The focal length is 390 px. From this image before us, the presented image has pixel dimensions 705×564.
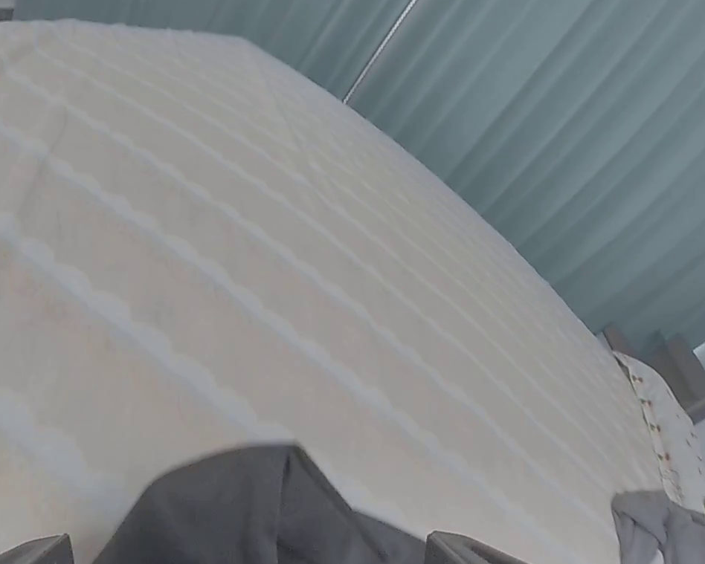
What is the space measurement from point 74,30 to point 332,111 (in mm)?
551

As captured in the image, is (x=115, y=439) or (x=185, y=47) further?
(x=185, y=47)

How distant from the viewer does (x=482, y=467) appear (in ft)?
0.987

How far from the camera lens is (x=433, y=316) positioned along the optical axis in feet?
1.388

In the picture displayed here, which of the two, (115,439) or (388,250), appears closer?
(115,439)

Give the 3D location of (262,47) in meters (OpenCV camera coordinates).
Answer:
(-0.265, -0.826, 1.247)

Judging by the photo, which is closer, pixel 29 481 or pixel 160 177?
pixel 29 481

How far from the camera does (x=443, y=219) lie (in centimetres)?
75.7

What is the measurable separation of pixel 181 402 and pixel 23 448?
0.078 meters

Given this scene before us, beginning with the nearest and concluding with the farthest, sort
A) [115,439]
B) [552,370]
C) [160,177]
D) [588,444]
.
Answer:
[115,439] < [160,177] < [588,444] < [552,370]

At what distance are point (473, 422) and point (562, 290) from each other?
1323 mm

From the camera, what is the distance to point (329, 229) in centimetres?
40.0

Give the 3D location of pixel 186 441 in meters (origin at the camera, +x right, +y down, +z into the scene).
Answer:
(-0.075, 0.073, 0.156)

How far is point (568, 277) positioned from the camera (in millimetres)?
1429

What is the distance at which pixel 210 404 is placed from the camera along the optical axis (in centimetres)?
17.8

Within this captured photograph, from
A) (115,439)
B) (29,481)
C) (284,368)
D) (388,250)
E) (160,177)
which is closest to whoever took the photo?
(29,481)

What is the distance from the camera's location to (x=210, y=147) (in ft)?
1.223

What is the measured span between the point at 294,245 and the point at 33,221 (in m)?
0.207

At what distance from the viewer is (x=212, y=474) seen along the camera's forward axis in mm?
135

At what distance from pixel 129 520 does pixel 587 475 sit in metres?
0.555

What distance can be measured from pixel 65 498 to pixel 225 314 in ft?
0.464

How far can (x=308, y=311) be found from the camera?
0.283 metres

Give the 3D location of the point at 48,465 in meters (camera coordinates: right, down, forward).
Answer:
(-0.116, 0.070, 0.107)
